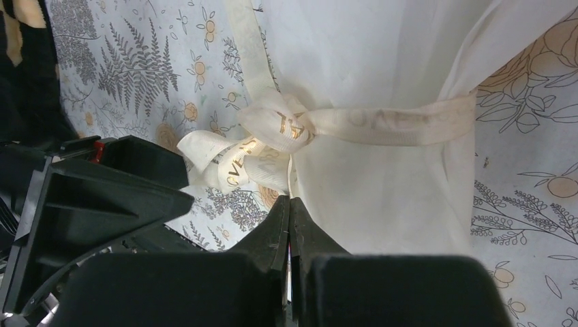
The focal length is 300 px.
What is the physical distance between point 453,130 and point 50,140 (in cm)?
50.4

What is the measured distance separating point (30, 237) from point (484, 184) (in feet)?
0.84

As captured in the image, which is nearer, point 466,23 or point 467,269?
point 467,269

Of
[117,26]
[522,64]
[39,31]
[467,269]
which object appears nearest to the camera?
[467,269]

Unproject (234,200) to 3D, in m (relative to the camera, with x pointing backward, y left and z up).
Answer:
(-0.280, 0.054, -0.032)

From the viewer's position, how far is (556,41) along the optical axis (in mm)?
130

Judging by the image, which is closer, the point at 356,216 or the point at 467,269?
the point at 467,269

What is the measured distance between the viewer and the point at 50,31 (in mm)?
387

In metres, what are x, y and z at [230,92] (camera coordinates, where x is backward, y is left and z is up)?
(-0.245, 0.051, 0.062)

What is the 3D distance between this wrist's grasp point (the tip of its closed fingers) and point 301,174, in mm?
19

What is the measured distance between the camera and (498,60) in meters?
0.10

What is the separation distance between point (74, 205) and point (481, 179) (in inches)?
9.30

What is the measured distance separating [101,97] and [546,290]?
45.8 centimetres

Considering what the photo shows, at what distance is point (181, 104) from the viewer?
28.4cm

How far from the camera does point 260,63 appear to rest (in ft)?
0.72

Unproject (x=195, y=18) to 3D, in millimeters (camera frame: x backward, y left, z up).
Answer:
(-243, 80, 124)

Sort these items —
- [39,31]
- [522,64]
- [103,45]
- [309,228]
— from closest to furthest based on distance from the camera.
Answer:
[309,228], [522,64], [103,45], [39,31]

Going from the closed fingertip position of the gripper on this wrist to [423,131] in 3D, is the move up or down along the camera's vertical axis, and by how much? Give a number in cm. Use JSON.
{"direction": "up", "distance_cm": 3.2}

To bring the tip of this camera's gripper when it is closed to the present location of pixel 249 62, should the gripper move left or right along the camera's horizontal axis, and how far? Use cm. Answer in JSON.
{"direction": "left", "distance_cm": 3.2}

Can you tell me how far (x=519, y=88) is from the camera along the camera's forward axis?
0.14 m

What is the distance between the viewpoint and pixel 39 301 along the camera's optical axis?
185 millimetres

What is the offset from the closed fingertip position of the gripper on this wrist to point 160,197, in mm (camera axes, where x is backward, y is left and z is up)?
(-40, 84, -2)

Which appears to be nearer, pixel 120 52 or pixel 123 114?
pixel 120 52

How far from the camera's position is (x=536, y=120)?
0.14 metres

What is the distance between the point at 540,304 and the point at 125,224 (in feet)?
0.82

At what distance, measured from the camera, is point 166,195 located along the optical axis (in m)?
0.19
